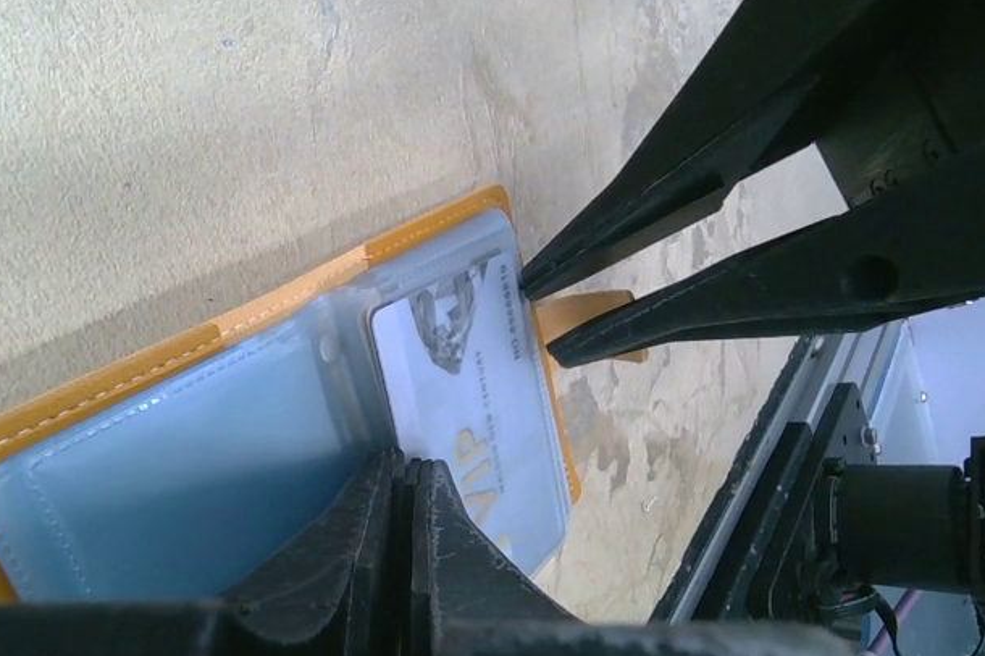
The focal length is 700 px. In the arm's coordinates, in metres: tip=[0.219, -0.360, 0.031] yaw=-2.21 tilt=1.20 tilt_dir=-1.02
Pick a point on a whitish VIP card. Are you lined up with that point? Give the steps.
Whitish VIP card: at (461, 359)
Spot straight below the gripper: (346, 473)
Offset right in the picture ≈ 0.013 m
Offset up in the picture ≈ 0.026 m
Picture right, in the arm's axes = (cos(yaw), sin(yaw)) = (cos(-2.21), sin(-2.21)) = (-0.597, -0.803)
Picture up, in the arm's axes = (-sin(yaw), cos(yaw)) = (0.803, -0.597)
Move = offset right * picture right + offset up * picture up = 0.013 * (-0.597, -0.803) + 0.026 * (0.803, -0.597) = (0.013, -0.026) m
Target = tip + move = (0.219, -0.360) + (0.013, -0.026) = (0.232, -0.386) m
Distance to move = sqrt(0.013^2 + (-0.026)^2) = 0.029 m
Lined up (within 0.02 m)? 0.029 >= 0.02, so no
